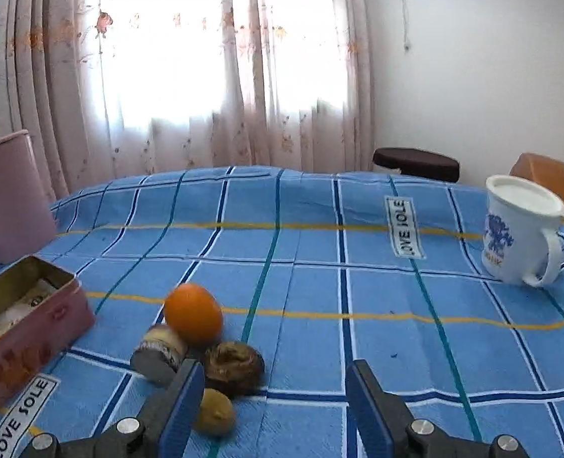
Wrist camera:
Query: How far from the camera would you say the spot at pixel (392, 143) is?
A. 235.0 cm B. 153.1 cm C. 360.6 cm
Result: A
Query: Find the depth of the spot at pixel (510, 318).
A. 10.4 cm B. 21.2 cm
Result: B
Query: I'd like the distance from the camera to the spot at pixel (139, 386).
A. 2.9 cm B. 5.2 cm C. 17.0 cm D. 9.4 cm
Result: C
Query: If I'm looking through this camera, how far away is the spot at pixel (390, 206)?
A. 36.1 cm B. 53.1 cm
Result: A
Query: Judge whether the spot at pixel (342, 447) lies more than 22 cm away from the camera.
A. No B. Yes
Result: A
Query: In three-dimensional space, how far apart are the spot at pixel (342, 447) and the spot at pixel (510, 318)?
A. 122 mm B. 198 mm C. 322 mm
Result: B
